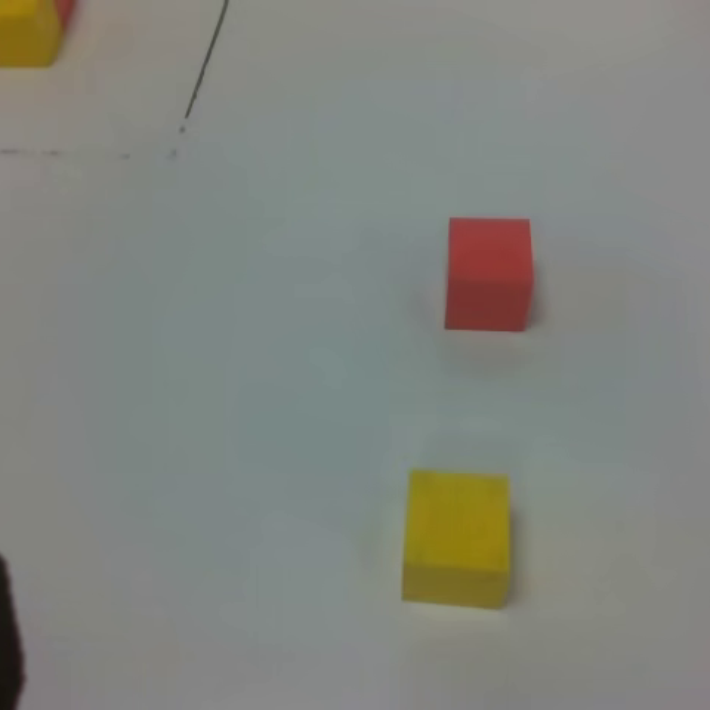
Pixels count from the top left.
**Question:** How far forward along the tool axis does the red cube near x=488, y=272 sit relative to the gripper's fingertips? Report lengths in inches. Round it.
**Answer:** 12

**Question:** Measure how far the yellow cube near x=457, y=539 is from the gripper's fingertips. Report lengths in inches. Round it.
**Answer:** 9

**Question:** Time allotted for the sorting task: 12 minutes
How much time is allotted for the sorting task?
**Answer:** The time allotted for the sorting task is 12 minutes.

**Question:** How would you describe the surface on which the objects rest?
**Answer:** The objects rest on a smooth, flat, pale grey surface.

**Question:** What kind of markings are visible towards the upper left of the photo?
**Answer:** There are thin, dark lines, parts of which are broken or faded.

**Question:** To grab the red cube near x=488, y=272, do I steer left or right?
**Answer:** right

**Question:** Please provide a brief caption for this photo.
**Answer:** Red and yellow cubes on a pale surface

